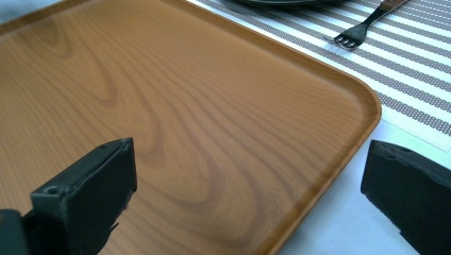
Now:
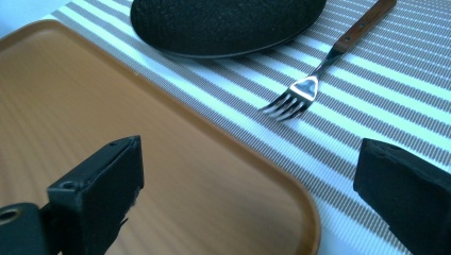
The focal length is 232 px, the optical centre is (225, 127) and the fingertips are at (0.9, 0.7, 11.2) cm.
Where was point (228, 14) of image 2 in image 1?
out of view
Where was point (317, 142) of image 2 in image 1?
[368, 67]
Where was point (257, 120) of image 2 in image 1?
[317, 52]
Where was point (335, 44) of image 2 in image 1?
[380, 4]
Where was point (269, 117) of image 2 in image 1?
[326, 50]
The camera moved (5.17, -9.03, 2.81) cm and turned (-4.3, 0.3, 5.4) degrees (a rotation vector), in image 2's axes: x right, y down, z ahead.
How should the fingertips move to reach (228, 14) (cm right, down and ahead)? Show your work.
Match in image 1: out of view, so can't triangulate
Estimated depth ≈ 25.3 cm
Right of the camera = (x - centre x) * depth / focal length = (228 - 225) * 25.3 / 232 = 0.3 cm
Down from the camera = (y - centre y) * depth / focal length = (14 - 127) * 25.3 / 232 = -12.3 cm
From the fingertips = (right, down, depth) - fingertips = (0.3, -12.3, 25.3) - (0.9, 0.7, 11.2) = (-0.6, -13.0, 14.1) cm
Between the fingers? no
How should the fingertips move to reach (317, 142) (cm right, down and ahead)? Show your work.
Match in image 1: (368, 67)
Lens distortion: small
Without the rotation = (368, 67) rotated by (4.3, -0.3, -5.4) degrees = (363, 35)
Disparity in y = 35 - 142 = -107 px
Pixels from centre = 35 - 127 = -92 px
Depth = (focal length * move down - pixels from centre * move ahead) / disparity = (232 * (-9.03) - (-92) * 2.81) / (-107) = (-2094.96 - (-258.52)) / (-107) = -1836.44 / (-107) = 17.2 cm
Right of the camera = (x - centre x) * depth / focal length = (317 - 225) * 17.2 / 232 = 6.8 cm
Down from the camera = (y - centre y) * depth / focal length = (142 - 127) * 17.2 / 232 = 1.1 cm
From the fingertips = (right, down, depth) - fingertips = (6.8, 1.1, 17.2) - (0.9, 0.7, 11.2) = (5.9, 0.4, 6.0) cm
Between the fingers? no
